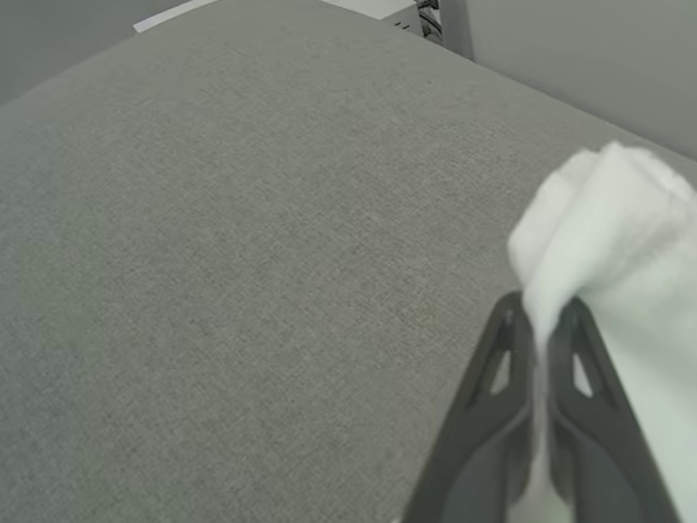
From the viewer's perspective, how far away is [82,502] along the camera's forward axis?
0.988ft

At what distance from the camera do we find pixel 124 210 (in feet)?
1.36

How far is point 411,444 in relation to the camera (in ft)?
0.87

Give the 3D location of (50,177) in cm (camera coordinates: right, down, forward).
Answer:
(-18.3, -5.3, 46.2)

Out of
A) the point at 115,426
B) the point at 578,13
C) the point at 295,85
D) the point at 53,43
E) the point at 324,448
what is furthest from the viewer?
the point at 53,43

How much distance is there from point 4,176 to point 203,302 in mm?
213

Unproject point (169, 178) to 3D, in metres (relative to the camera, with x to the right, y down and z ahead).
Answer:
(-0.104, -0.050, 0.425)

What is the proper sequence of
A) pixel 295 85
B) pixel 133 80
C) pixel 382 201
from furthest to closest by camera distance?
1. pixel 133 80
2. pixel 295 85
3. pixel 382 201

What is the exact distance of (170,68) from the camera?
52.5 cm

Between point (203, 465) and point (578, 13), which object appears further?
point (578, 13)

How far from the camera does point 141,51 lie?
0.56 metres

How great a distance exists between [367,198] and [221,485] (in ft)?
0.54

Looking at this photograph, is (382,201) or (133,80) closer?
(382,201)

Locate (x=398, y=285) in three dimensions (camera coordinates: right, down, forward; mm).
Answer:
(25, 12, 319)

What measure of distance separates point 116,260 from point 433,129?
0.19 metres

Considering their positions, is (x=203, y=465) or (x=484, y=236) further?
(x=484, y=236)

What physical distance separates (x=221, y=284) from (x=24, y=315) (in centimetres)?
10.8

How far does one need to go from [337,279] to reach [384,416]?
0.271 ft

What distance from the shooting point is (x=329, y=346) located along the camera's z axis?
30.8 cm

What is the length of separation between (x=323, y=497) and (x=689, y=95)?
0.50m

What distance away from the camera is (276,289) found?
34.0 centimetres

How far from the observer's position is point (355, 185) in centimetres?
37.5

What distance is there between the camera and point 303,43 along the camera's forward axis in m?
0.51
